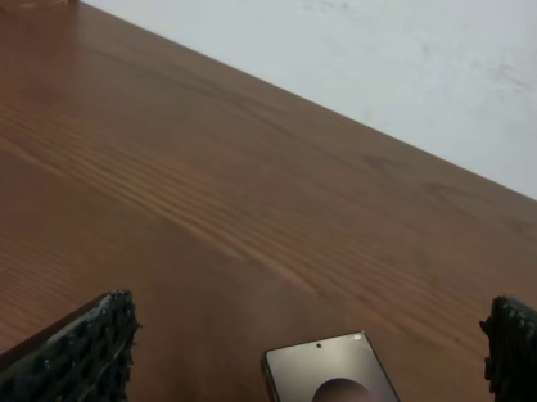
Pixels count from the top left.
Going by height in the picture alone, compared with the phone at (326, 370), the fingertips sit higher.
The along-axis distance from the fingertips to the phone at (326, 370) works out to 106 millimeters.
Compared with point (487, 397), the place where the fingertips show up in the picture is higher.
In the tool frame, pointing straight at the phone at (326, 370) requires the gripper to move down.
